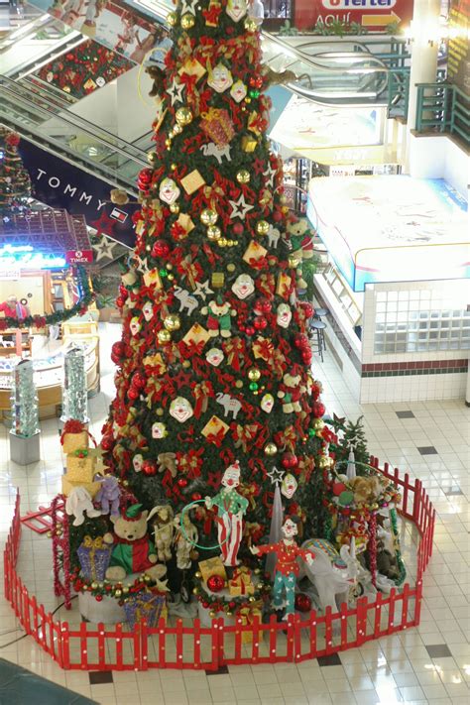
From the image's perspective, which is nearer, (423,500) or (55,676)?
(55,676)

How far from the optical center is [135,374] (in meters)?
11.7

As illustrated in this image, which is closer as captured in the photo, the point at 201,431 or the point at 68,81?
the point at 201,431

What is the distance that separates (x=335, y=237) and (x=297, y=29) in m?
8.25

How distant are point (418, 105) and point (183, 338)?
896 cm

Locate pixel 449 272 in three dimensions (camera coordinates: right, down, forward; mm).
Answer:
(2775, -1038, 16250)

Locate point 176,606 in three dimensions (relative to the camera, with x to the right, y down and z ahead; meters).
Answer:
(-0.56, 2.39, 11.85)

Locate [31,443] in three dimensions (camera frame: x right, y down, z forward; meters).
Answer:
(-2.44, 1.09, 15.07)

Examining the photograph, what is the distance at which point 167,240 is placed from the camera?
11164 millimetres

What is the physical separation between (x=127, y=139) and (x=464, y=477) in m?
9.68

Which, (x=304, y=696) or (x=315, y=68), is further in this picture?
(x=315, y=68)

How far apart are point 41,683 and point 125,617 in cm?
504

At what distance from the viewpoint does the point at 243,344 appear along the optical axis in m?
11.3

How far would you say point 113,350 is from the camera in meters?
12.0

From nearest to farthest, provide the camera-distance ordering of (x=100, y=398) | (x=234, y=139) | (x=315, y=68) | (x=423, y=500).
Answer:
(x=234, y=139) → (x=423, y=500) → (x=100, y=398) → (x=315, y=68)

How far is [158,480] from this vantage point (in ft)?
38.8

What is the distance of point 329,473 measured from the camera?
12727mm

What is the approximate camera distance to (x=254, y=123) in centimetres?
1079

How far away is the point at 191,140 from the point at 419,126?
8.83 metres

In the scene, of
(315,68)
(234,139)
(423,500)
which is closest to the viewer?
(234,139)

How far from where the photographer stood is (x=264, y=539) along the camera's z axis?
464 inches

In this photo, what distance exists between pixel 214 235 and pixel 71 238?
5940mm

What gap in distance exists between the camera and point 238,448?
37.9 ft
